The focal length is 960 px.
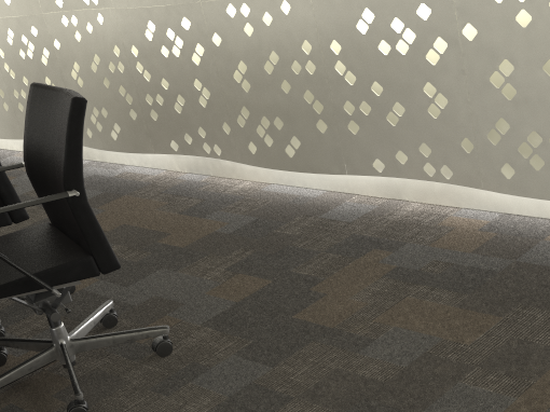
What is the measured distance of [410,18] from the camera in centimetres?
291

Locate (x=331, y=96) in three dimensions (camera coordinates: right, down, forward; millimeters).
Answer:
(198, -380, 3320)

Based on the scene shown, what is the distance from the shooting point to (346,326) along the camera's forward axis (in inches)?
100

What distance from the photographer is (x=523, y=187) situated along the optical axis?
112 inches

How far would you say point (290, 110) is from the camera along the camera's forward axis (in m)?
3.50

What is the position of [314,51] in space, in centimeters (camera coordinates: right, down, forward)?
(14, -53, 330)

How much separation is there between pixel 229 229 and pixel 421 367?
1349 millimetres

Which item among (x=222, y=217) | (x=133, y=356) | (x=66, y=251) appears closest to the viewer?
(x=66, y=251)

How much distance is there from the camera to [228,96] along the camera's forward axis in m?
3.75

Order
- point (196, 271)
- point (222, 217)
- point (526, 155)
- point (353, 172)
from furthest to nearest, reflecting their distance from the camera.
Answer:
point (222, 217)
point (353, 172)
point (196, 271)
point (526, 155)

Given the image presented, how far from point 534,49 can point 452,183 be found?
587 mm

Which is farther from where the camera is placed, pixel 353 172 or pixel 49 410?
pixel 353 172

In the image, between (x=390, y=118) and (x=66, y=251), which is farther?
(x=390, y=118)

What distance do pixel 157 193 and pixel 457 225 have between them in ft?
4.98

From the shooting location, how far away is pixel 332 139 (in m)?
3.40

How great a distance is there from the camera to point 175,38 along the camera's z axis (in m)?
3.83

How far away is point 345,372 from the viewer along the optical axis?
2323 mm

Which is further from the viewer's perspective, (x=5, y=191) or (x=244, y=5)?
(x=244, y=5)

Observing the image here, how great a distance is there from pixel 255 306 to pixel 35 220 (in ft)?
5.37

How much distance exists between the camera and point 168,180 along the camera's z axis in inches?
167

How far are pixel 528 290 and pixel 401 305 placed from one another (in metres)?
0.34

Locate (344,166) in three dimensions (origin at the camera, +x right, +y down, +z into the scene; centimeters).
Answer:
(25, -14, 341)

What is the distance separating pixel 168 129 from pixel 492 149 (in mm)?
1705
